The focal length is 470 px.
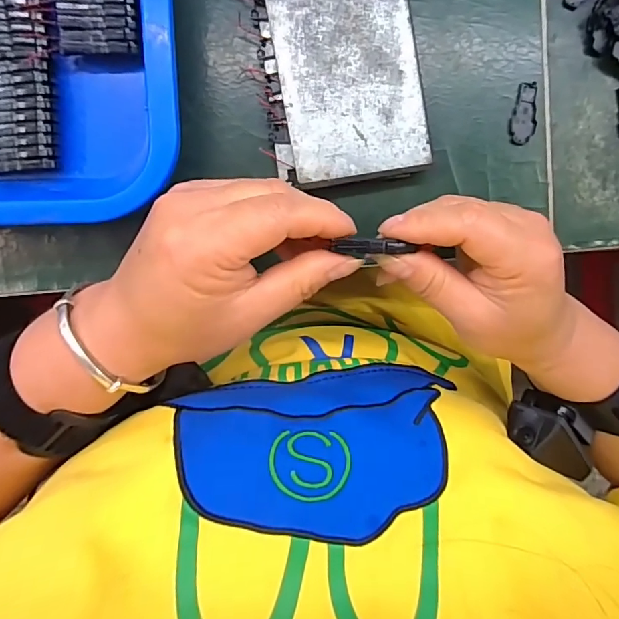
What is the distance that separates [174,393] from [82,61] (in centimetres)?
19.2

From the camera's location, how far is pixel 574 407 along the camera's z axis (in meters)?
0.271

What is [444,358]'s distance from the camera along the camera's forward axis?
0.320 meters

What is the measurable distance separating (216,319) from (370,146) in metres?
0.135

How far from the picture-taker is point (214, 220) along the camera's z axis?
0.590 feet

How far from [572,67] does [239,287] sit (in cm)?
25.3

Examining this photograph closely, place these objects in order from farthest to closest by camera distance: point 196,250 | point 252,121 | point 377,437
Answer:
point 252,121 > point 377,437 > point 196,250

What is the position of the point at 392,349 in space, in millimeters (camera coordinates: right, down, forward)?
(55, 24, 304)

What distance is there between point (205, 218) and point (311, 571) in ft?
0.492

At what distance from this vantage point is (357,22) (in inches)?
9.69

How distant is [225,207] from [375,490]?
14.5 centimetres

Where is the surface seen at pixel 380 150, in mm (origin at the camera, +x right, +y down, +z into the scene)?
(42, -93, 260)

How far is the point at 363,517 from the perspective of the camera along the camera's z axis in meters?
0.223

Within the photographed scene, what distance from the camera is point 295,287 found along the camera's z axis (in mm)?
208

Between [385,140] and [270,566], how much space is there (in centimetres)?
21.4

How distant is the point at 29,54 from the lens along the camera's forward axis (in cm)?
25.1

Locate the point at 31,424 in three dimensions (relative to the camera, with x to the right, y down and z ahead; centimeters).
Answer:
(-12.5, 5.0, 24.5)

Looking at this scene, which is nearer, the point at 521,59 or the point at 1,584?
the point at 1,584

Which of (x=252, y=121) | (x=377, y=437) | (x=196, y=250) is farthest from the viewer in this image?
(x=252, y=121)

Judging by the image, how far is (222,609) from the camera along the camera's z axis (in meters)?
0.200

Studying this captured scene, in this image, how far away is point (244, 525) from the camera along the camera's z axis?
21.5cm

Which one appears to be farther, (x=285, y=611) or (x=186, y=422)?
(x=186, y=422)
